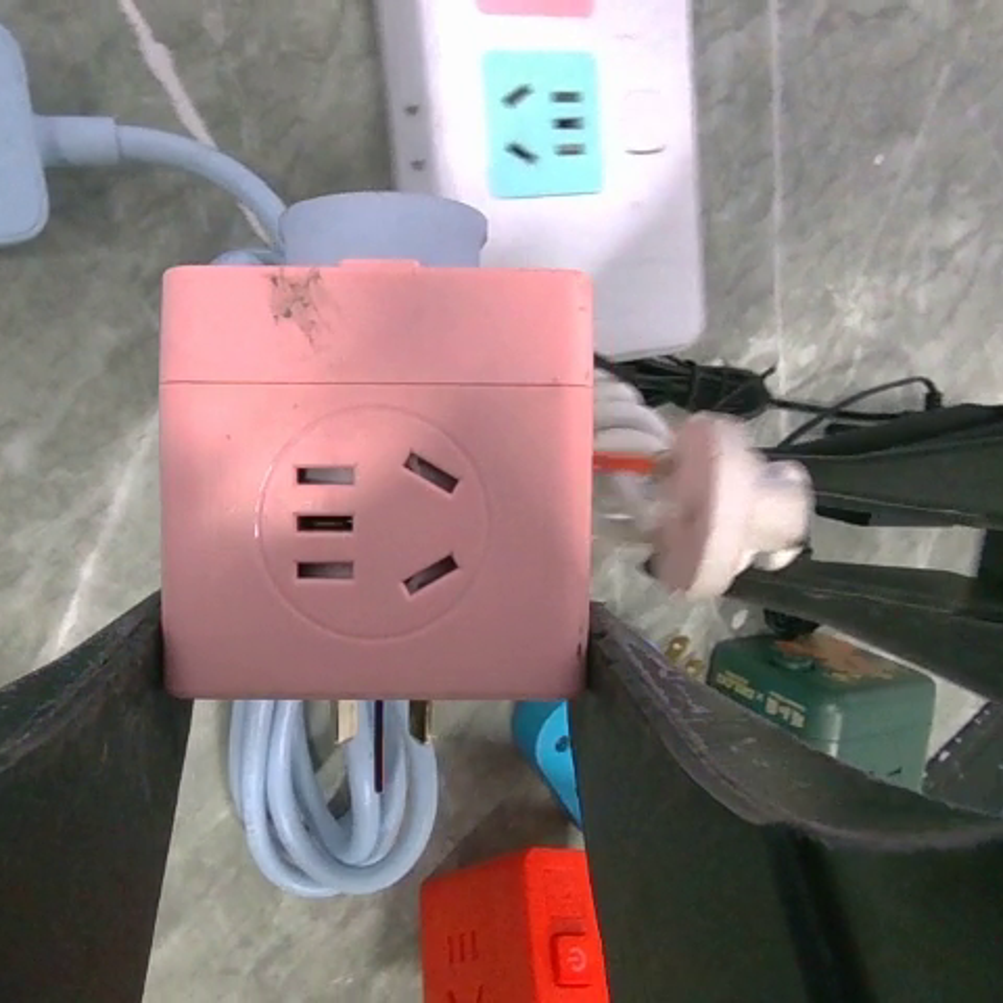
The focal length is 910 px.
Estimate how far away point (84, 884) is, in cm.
9.7
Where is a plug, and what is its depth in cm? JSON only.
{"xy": [707, 502], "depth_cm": 13.7}
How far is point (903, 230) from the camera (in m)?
0.331
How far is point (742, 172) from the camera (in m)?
0.295
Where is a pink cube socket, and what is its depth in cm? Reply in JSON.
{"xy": [372, 512], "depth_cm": 11.9}
